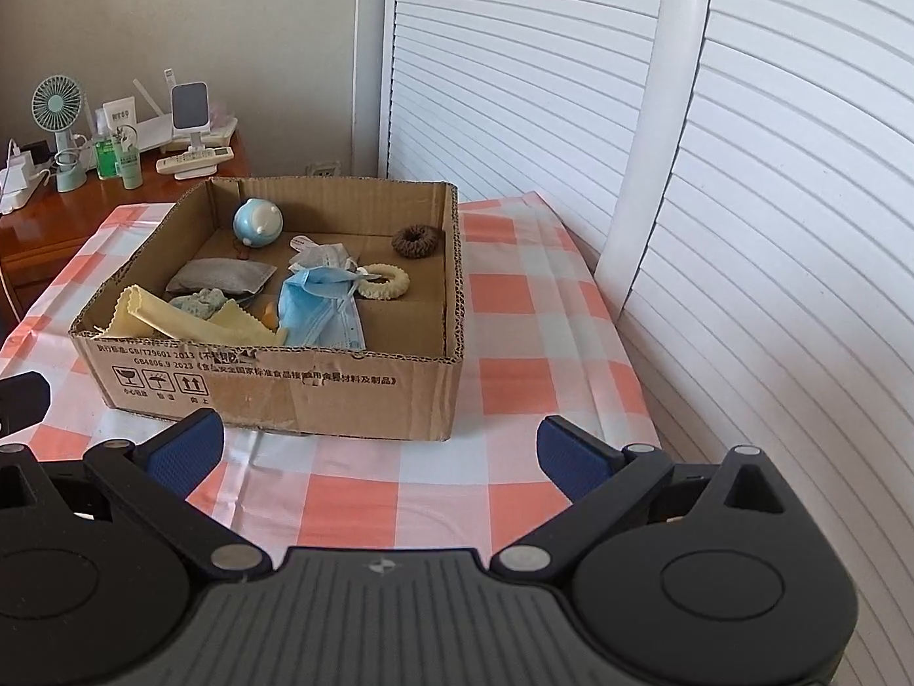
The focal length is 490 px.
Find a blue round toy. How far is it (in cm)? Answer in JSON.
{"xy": [259, 223], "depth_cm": 43.3}
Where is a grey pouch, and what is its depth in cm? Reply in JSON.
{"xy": [219, 276], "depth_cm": 37.8}
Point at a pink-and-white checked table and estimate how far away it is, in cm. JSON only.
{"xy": [529, 325], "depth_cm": 39.9}
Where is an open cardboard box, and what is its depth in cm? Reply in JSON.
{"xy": [281, 385], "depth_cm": 27.6}
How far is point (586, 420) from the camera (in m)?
0.32
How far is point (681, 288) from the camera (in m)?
0.37
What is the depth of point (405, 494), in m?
0.28
